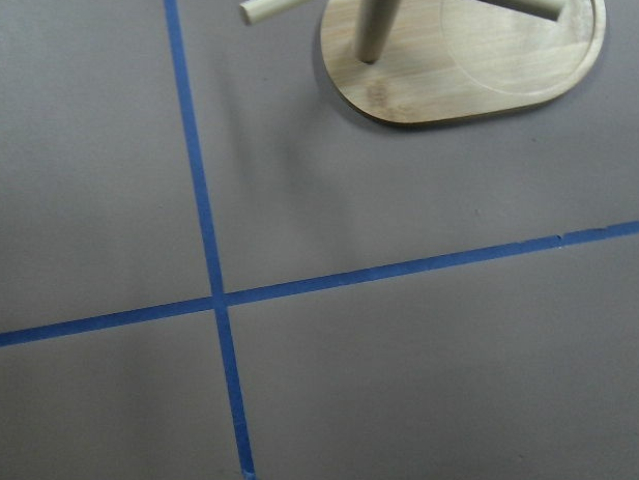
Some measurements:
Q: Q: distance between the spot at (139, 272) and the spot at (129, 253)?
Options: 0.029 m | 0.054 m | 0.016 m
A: 0.016 m
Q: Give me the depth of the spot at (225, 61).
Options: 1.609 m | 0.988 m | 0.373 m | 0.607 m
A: 0.373 m
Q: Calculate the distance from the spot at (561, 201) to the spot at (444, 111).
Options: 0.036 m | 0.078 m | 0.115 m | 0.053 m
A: 0.115 m
